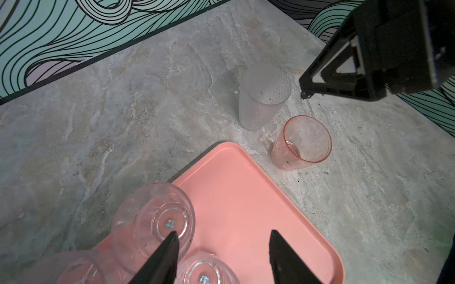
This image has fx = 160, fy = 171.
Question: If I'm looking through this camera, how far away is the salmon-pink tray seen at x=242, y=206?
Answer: around 0.265m

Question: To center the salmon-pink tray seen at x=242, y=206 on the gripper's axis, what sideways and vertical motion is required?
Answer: right by 0.030m / down by 0.117m

